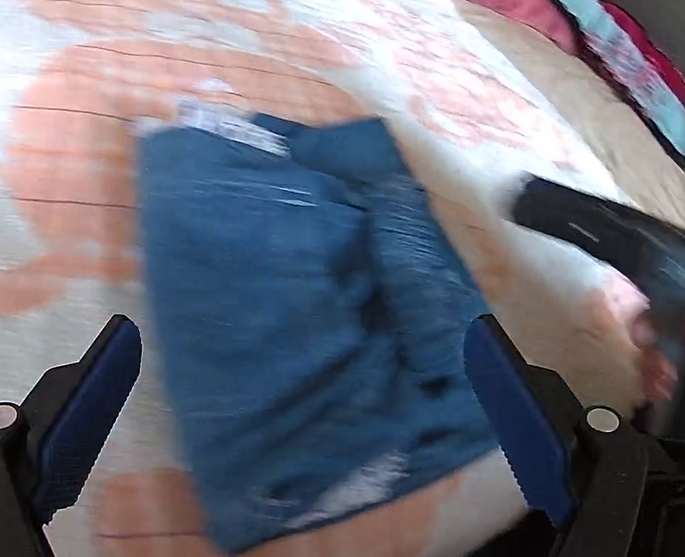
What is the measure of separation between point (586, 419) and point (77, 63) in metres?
0.34

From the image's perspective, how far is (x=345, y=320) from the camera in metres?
0.18

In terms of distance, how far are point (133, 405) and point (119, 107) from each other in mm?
192

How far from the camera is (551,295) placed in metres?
0.33

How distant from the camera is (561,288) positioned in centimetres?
33.8

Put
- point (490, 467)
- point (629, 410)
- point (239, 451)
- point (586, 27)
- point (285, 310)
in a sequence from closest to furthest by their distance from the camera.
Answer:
point (239, 451) → point (285, 310) → point (490, 467) → point (629, 410) → point (586, 27)

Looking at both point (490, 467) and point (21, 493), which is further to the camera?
point (490, 467)

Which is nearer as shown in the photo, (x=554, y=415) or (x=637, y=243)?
(x=554, y=415)

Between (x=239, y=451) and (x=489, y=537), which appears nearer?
(x=239, y=451)

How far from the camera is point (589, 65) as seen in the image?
102.8cm

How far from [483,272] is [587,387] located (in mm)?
115

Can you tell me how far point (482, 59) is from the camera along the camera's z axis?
23.38 inches

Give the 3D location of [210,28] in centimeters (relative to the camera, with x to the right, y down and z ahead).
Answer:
(-11.6, -21.9, 36.1)

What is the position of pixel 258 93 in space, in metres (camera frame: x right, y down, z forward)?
(-0.063, -0.139, 0.331)

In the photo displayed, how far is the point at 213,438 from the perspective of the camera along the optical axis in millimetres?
147

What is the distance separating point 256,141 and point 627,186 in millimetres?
560

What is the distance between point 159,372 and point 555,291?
0.929 ft

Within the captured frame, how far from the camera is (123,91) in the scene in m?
0.27

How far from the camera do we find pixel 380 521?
0.656 feet

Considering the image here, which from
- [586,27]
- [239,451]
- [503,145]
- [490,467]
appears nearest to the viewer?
[239,451]

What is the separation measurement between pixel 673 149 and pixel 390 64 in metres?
0.85

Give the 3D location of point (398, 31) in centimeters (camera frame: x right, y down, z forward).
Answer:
(7.7, -30.7, 53.2)

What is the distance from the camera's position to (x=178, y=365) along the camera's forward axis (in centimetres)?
16.1
